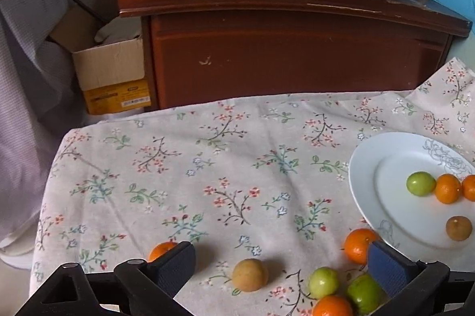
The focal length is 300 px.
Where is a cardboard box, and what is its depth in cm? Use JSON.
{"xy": [110, 73], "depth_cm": 41.5}
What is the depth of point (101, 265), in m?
0.219
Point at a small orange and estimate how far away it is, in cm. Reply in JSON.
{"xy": [448, 186], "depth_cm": 29.9}
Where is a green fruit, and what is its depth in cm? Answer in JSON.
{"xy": [323, 282], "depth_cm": 21.4}
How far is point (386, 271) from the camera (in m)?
0.114
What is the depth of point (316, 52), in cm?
37.2
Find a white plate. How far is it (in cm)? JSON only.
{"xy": [410, 222], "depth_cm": 29.0}
